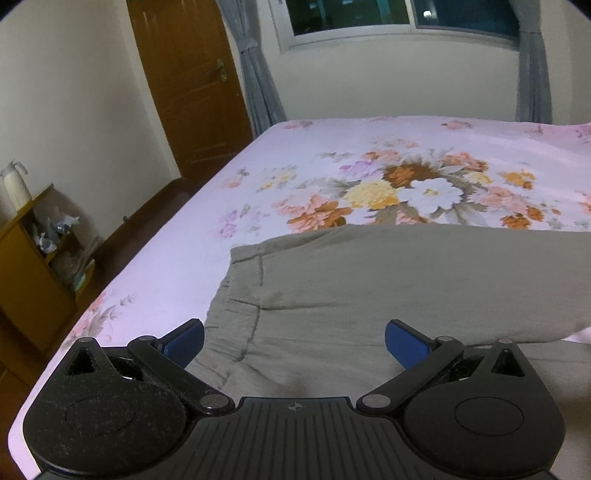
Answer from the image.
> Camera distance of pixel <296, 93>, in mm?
1623 mm
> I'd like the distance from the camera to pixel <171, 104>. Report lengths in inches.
73.0 in
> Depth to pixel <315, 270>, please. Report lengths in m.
0.366 m
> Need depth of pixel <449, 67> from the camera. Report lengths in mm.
1221 mm
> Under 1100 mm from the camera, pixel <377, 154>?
yes
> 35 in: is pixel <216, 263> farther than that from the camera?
no
